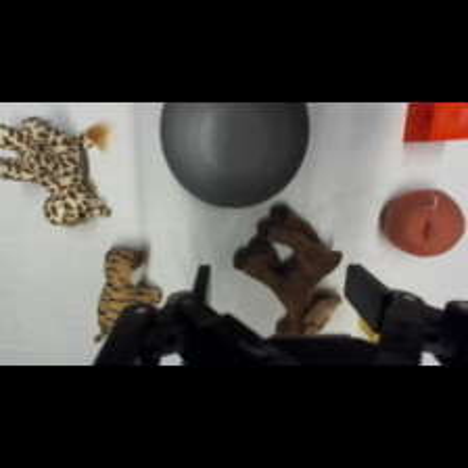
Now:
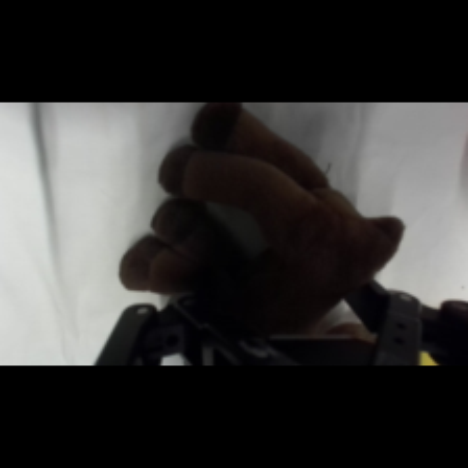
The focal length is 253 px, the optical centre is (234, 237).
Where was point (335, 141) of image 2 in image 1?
[322, 218]
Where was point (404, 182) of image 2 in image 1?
[350, 235]
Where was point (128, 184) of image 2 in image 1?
[239, 231]
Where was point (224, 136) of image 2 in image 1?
[281, 221]
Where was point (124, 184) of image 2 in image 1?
[238, 231]
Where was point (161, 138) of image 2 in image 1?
[254, 215]
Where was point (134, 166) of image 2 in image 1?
[243, 225]
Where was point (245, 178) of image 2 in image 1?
[288, 239]
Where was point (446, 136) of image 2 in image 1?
[367, 218]
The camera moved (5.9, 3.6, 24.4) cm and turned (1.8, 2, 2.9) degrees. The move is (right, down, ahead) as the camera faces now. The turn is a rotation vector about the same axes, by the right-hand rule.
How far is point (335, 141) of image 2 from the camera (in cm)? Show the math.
Same point in image 1: (322, 218)
Lens distortion: small
Without the rotation = (322, 218) rotated by (-1.8, -2, -2.9) degrees = (311, 222)
Parallax in y = 222 - 141 = 81 px
Pixels from centre = 222 - 237 = -15 px
Depth = (focal length * move down - pixels from centre * move ahead) / parallax = (253 * 3.6 - (-15) * 24.4) / 81 = (910.8 - (-366)) / 81 = 1276.8 / 81 = 15.8 cm
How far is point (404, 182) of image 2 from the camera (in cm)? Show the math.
Same point in image 1: (350, 235)
Lens distortion: small
Without the rotation = (350, 235) rotated by (-1.8, -2, -2.9) degrees = (339, 237)
Parallax in x = 339 - 404 = -65 px
Pixels from centre = 339 - 234 = 105 px
Depth = (focal length * move right - pixels from centre * move ahead) / parallax = (253 * 5.9 - 105 * 24.4) / (-65) = (1492.7 - 2562) / (-65) = -1069.3 / (-65) = 16.5 cm
